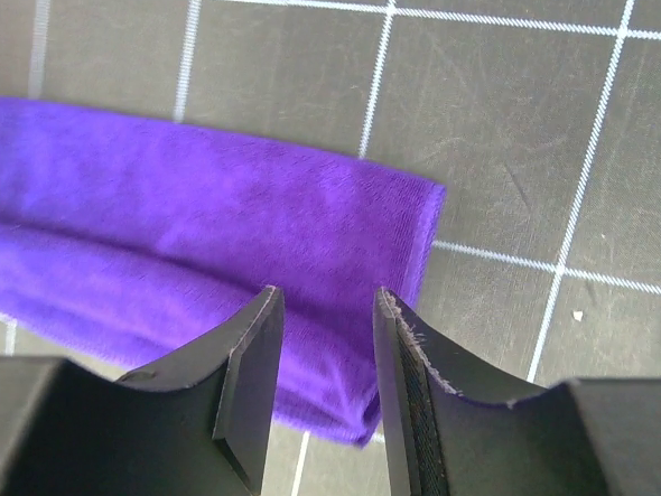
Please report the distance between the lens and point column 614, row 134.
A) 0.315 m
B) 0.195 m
B
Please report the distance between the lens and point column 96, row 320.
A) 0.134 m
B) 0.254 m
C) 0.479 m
B
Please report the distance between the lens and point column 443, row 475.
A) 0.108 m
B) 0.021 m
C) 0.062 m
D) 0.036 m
C
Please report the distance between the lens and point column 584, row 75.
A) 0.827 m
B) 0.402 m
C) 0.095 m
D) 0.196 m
D
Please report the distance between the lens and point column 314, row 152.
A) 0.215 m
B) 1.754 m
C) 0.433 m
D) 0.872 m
A
